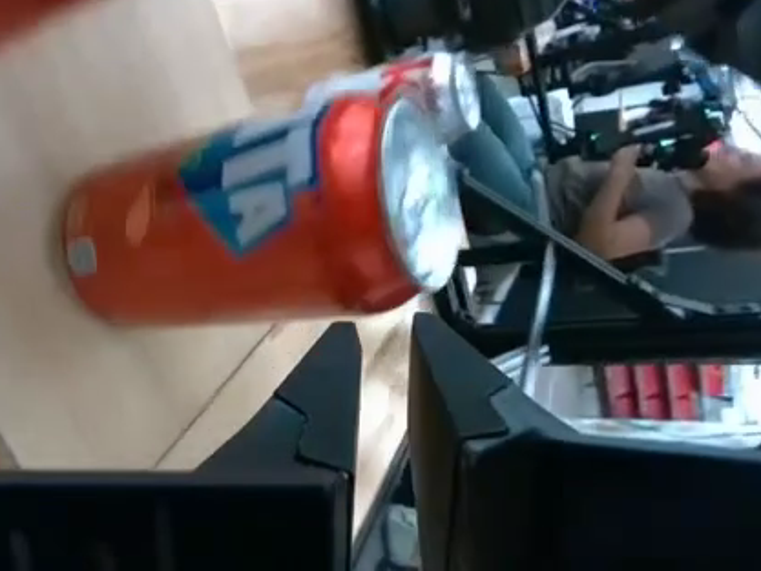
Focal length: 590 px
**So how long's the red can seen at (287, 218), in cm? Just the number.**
13.3

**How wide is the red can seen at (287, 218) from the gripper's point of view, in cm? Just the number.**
5.8

